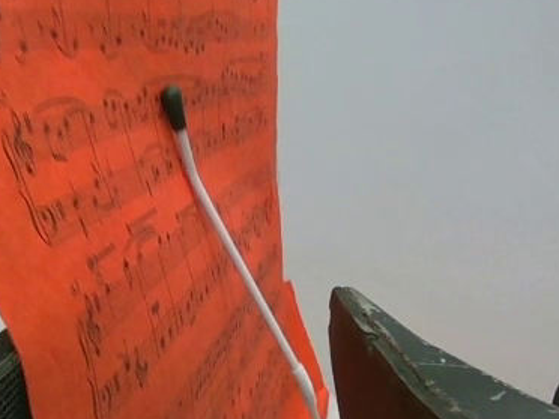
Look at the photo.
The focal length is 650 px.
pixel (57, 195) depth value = 4.9 inches
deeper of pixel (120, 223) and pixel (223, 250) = pixel (223, 250)
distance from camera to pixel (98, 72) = 5.9 inches
